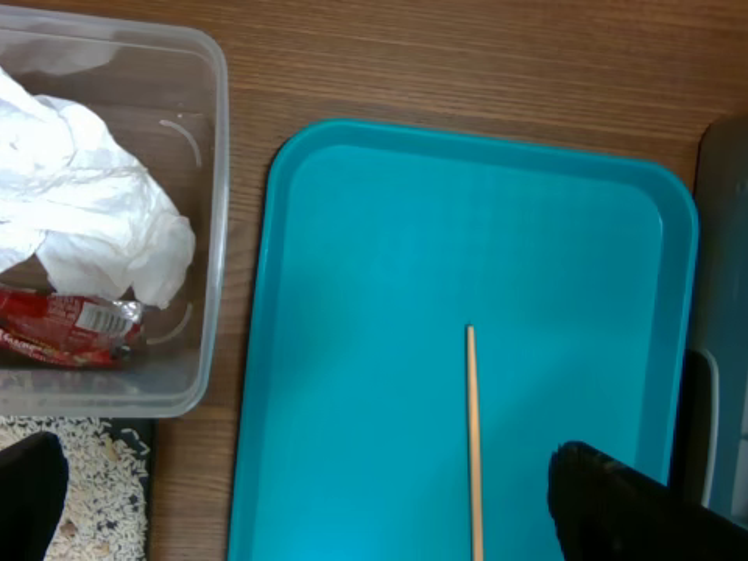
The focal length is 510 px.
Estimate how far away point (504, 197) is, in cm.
35.2
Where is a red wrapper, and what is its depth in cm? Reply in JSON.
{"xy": [64, 329], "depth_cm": 30.7}
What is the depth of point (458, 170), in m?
0.349
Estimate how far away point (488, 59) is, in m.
0.352
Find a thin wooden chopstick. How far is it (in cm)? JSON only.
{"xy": [472, 356], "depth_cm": 35.3}
